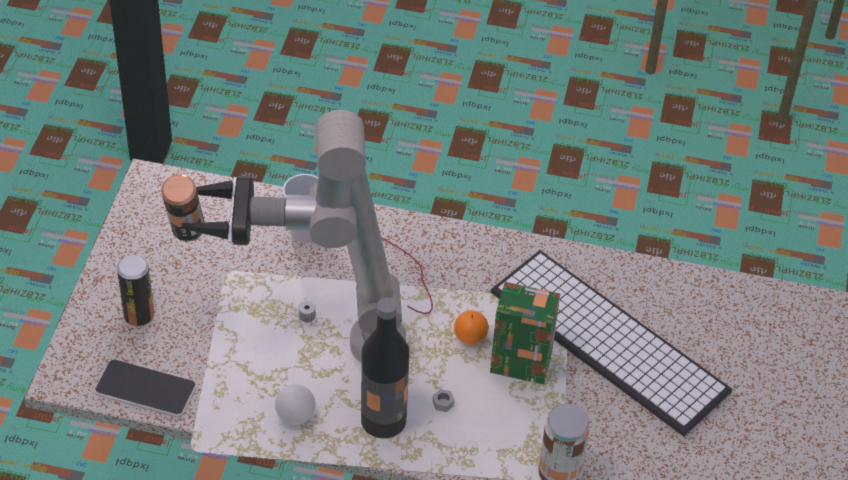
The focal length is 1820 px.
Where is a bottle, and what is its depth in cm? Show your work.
Pixel: (384, 375)
Edge pixels: (361, 367), (408, 369)
Span in pixels = √((408 - 361)² + (369 - 367)²) = 47 px
Physical span ≈ 7.4 cm
Depth = focal length · physical span / span in pixels = 1820 · 7.4 / 47 = 286.6 cm
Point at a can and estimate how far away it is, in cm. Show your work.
Pixel: (135, 290)
Edge pixels: (120, 292), (151, 288)
Span in pixels = √((151 - 120)² + (292 - 288)²) = 31 px
Physical span ≈ 5.3 cm
Depth = focal length · physical span / span in pixels = 1820 · 5.3 / 31 = 311.2 cm
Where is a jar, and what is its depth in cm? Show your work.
Pixel: (564, 443)
Edge pixels: (543, 439), (586, 446)
Span in pixels = √((586 - 543)² + (446 - 439)²) = 44 px
Physical span ≈ 6.7 cm
Depth = focal length · physical span / span in pixels = 1820 · 6.7 / 44 = 277.1 cm
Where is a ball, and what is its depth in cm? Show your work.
Pixel: (295, 404)
Edge pixels: (275, 404), (315, 404)
Span in pixels = 315 - 275 = 40 px
Physical span ≈ 6.5 cm
Depth = focal length · physical span / span in pixels = 1820 · 6.5 / 40 = 295.8 cm
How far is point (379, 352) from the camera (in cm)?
283.0
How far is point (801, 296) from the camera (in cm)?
321.5
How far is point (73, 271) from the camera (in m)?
4.39
